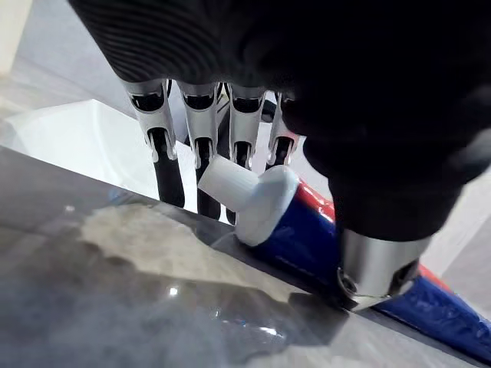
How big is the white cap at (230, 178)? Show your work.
Physical span ~ 1.9 cm
Opposite edges: (218, 201), (238, 165)
Apparent span = sqrt((238 - 218)**2 + (201 - 165)**2) = 41 px
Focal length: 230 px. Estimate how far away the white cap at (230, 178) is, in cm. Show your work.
Depth = focal length * physical span / apparent span = 230 * 1.9 / 41 = 10.7 cm
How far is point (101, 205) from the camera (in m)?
0.077
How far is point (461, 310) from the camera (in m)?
0.102
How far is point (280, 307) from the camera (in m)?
0.072
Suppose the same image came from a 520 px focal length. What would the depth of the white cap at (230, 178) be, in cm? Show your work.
Depth = focal length * physical span / apparent span = 520 * 1.9 / 41 = 24.1 cm
